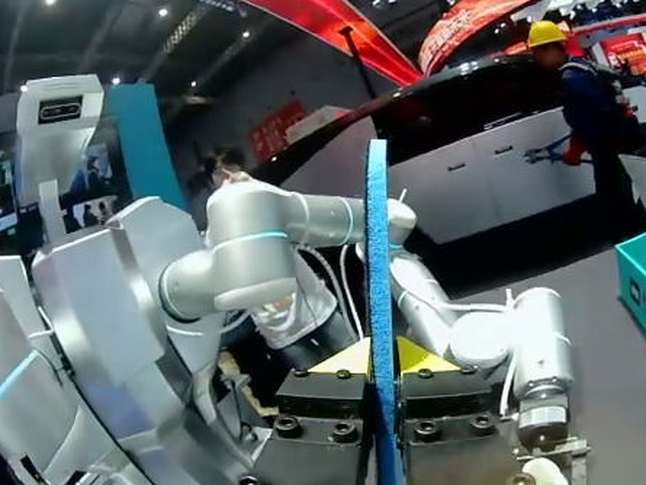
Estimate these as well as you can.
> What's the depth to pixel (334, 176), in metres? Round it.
about 2.90 m
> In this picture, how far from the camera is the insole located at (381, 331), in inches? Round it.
about 4 in
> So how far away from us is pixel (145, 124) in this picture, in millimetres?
about 2214 mm
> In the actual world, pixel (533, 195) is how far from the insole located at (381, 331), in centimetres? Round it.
about 266 cm
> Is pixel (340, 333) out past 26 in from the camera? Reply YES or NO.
YES
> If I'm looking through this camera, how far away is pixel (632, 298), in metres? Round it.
about 0.39 m
